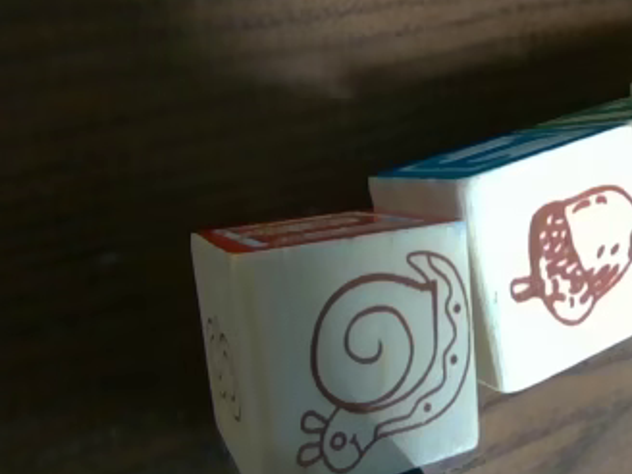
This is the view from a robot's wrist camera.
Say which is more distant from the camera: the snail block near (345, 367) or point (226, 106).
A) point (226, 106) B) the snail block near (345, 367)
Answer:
A)
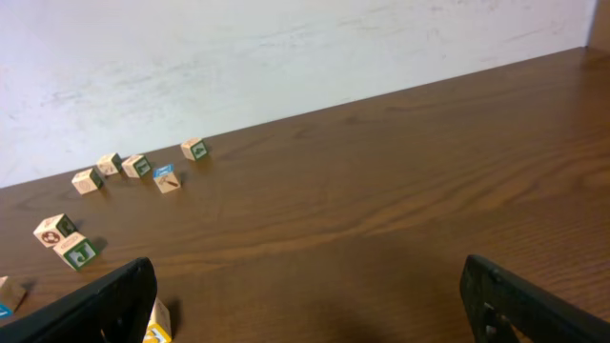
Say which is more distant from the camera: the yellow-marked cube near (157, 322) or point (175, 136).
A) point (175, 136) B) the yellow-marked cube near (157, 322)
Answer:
A)
